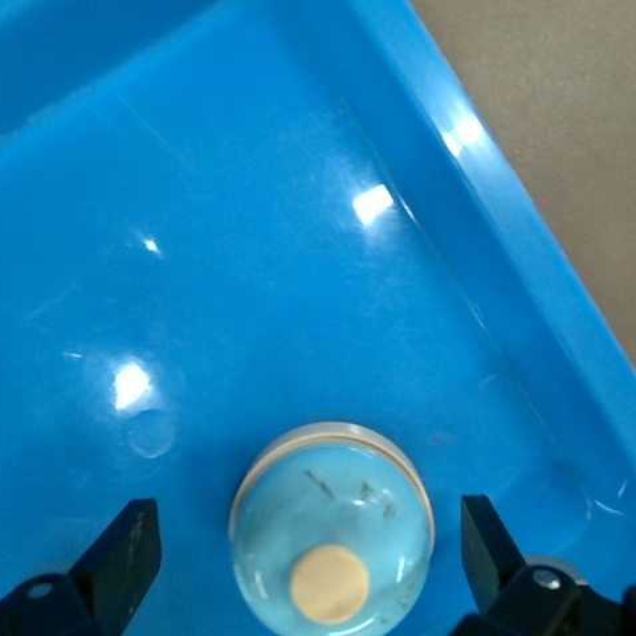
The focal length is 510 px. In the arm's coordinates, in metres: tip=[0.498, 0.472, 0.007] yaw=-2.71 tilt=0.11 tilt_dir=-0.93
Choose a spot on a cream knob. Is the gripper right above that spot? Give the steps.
Cream knob: pixel (330, 586)
Going straight down, the gripper lands at: (309, 506)
Offset right in the picture ≈ 0.007 m
Offset up in the picture ≈ -0.011 m
Picture right, in the arm's axes = (cos(yaw), sin(yaw)) = (cos(-2.71), sin(-2.71)) = (-0.908, -0.418)
Picture up, in the arm's axes = (-sin(yaw), cos(yaw)) = (0.418, -0.908)
Move = offset right × picture right + offset up × picture up = 0.007 × (-0.908, -0.418) + (-0.011) × (0.418, -0.908) = (-0.011, 0.007) m
Goal = tip + move = (0.498, 0.472) + (-0.011, 0.007) = (0.487, 0.479) m
Distance to move = √((-0.011)² + 0.007²) = 0.013 m
Lined up (within 0.02 m)? 0.013 < 0.02, so yes
